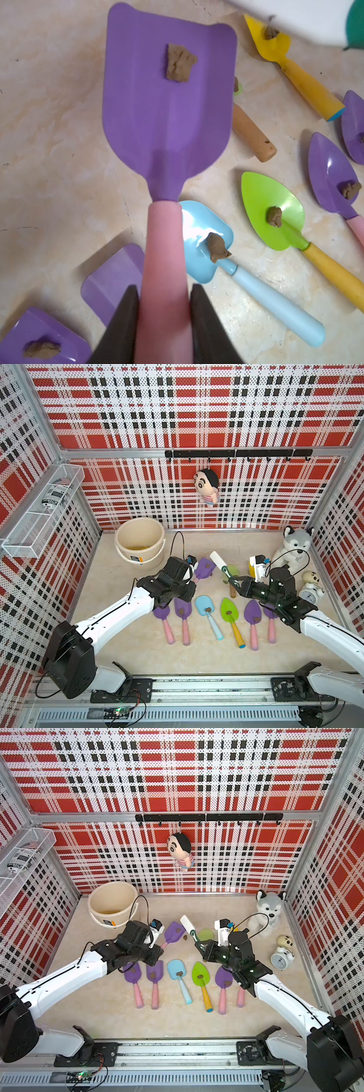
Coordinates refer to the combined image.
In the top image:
the hand trowel at pixel column 168, row 110 camera distance: 11.6 centimeters
distance from camera to pixel column 210, row 161: 11.4 centimeters
pixel column 258, row 176 depth (from camera): 26.8 centimeters
pixel column 151, row 39 range from camera: 11.1 centimeters
pixel column 171, row 101 depth: 11.6 centimeters
pixel column 344, row 209 to pixel column 210, row 161 straight line: 26.6 centimeters
camera range to pixel column 120, row 154: 10.6 centimeters
closer to camera (pixel column 206, row 303 vs pixel column 344, row 209): pixel column 206, row 303
